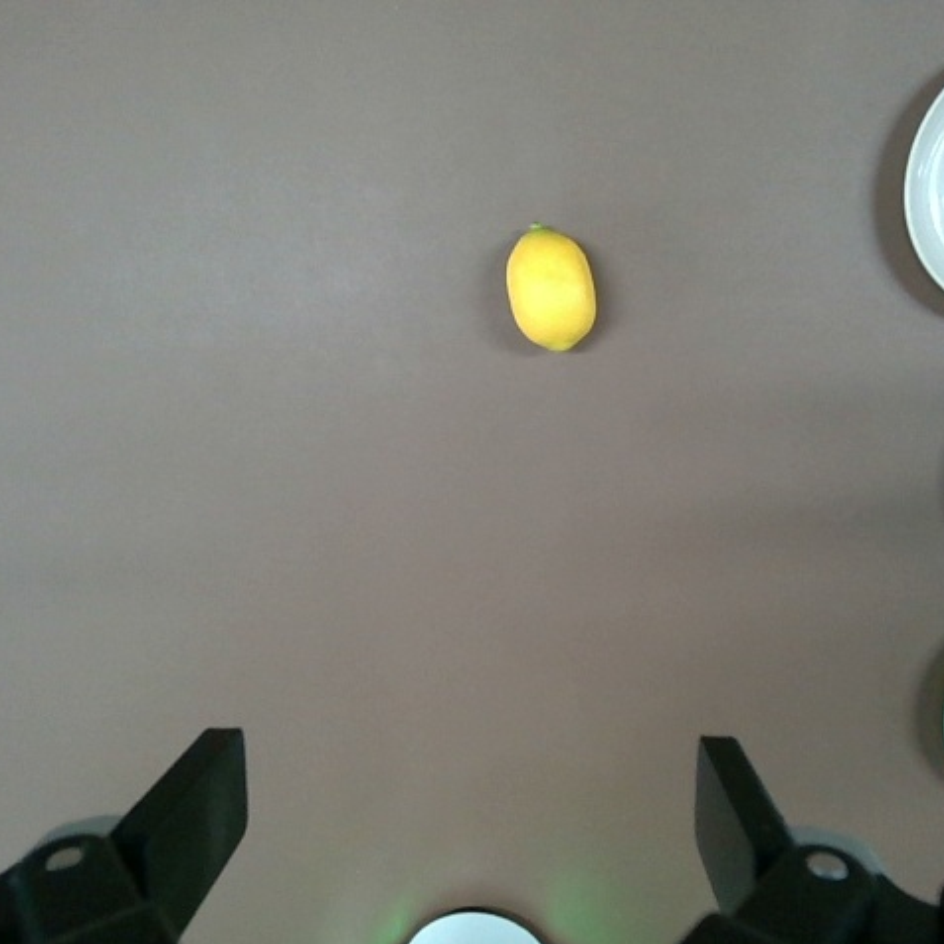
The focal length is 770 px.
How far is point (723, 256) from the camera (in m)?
0.581
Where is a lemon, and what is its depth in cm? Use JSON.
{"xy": [551, 289], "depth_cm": 53.4}
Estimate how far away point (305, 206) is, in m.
0.591
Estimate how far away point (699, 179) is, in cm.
57.0
